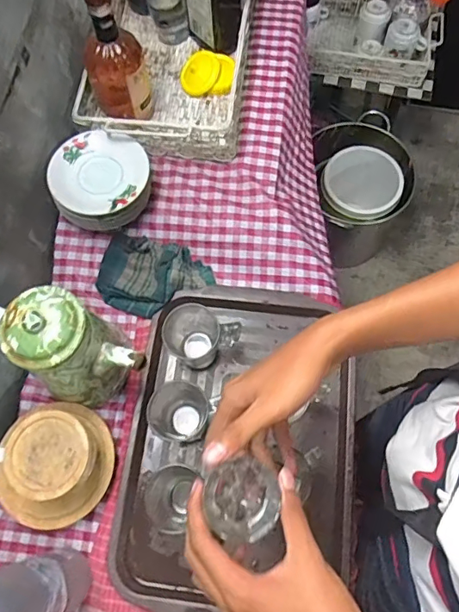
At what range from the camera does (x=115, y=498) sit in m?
0.682

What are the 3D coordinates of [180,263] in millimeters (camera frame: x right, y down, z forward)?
(-75, -66, 755)

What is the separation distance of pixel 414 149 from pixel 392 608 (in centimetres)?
157.1

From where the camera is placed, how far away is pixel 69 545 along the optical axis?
67.4 centimetres

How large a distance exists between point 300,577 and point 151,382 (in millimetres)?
430

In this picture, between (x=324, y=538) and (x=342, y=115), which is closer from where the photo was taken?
(x=324, y=538)

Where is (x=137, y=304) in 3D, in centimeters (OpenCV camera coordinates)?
(-14.1, -0.3, 75.6)

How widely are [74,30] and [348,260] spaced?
1089 millimetres

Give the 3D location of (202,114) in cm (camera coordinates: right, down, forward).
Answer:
(-4.7, -33.6, 84.5)

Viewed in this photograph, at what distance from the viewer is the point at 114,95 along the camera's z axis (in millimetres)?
768

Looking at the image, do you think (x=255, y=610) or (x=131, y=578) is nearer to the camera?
(x=255, y=610)

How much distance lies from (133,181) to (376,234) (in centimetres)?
106.9

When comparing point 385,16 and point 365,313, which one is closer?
point 365,313

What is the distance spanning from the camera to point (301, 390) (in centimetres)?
38.1

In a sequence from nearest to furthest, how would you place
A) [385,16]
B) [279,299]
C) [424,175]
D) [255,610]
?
[255,610] → [279,299] → [385,16] → [424,175]

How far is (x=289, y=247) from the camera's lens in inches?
30.32

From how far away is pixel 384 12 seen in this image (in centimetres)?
125.1

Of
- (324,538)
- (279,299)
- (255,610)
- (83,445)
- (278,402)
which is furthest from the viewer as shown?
(279,299)

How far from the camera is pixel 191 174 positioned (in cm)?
81.1

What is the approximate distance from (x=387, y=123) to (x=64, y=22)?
959 mm

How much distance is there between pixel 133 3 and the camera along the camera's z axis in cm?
91.3

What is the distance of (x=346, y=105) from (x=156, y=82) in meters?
1.037

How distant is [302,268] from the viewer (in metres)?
0.769
